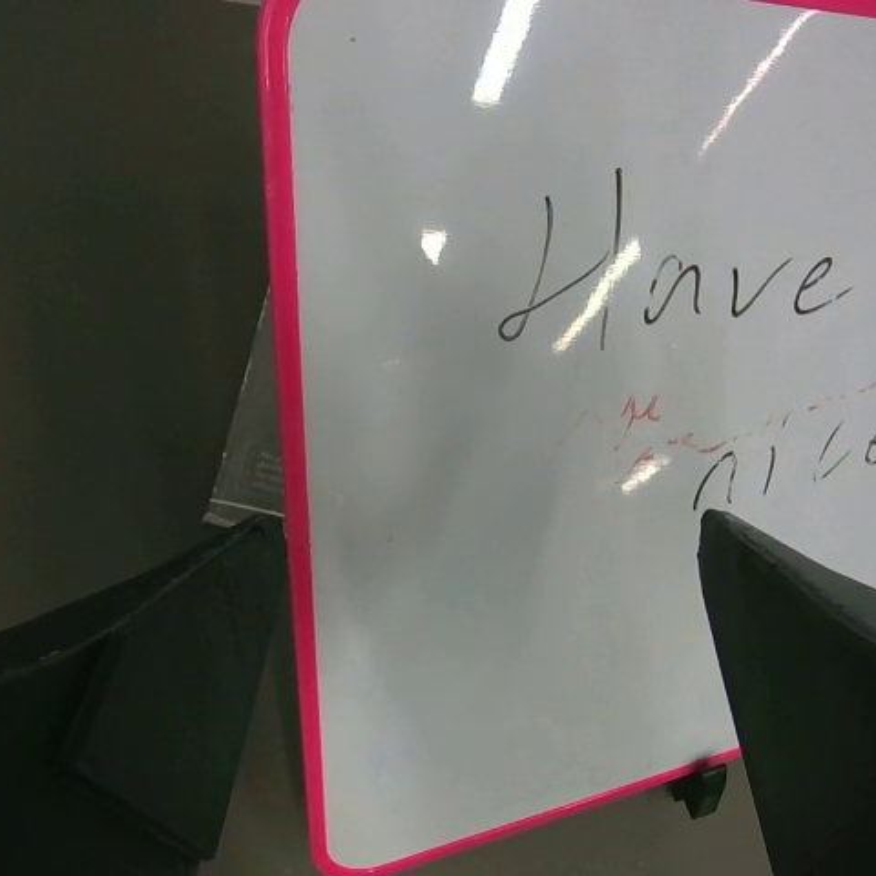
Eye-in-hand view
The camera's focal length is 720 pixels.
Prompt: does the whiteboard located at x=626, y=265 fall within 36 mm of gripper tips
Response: No.

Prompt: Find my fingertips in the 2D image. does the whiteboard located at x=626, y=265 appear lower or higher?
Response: Higher.

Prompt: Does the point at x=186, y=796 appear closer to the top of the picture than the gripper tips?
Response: No.

